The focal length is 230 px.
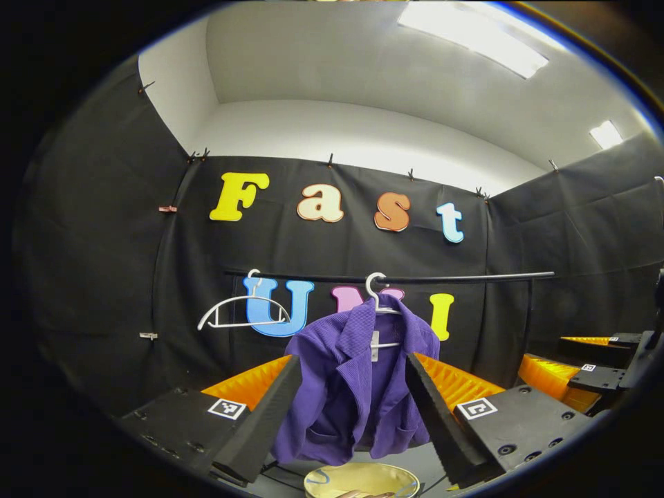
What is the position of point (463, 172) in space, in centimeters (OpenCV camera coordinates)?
(123.4, -84.9, 173.0)

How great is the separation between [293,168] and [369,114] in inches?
56.11

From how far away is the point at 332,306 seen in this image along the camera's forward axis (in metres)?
0.97

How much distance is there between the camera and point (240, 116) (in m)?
1.83

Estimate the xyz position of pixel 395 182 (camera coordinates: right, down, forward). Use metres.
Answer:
(0.374, -0.450, 1.222)

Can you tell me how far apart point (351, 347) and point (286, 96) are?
276.0 centimetres

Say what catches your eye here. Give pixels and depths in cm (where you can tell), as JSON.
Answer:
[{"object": "small tag", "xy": [374, 342], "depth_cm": 47.6}, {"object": "white plastic hanger", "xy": [369, 288]}]

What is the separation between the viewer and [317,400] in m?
0.38

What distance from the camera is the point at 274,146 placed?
1.71 m

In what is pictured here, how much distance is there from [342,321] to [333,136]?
189.0 centimetres

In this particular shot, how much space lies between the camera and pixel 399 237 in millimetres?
1101

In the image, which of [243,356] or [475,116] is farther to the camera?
[475,116]

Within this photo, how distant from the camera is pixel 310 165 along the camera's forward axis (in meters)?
1.20

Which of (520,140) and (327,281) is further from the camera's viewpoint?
(520,140)

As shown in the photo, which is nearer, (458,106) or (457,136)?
(458,106)

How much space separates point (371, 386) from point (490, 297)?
100.3 cm

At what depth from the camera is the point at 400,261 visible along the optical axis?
3.479ft

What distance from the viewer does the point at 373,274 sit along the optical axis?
0.50 meters
